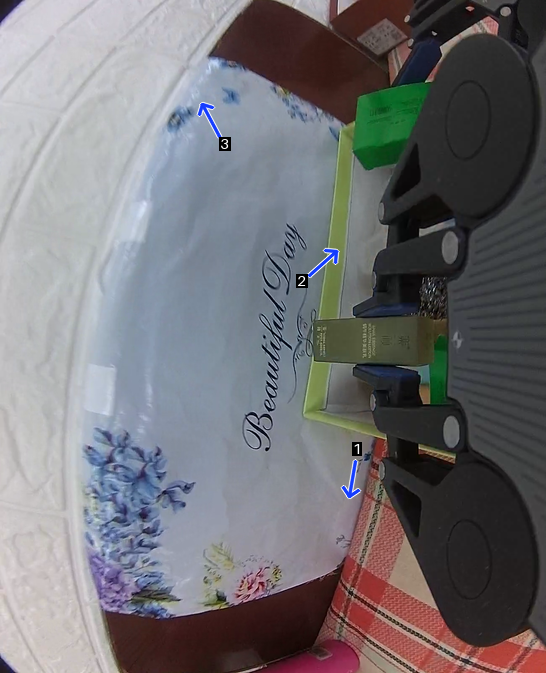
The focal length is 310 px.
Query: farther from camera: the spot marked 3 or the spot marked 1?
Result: spot marked 1
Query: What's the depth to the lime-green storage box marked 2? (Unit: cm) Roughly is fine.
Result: 25
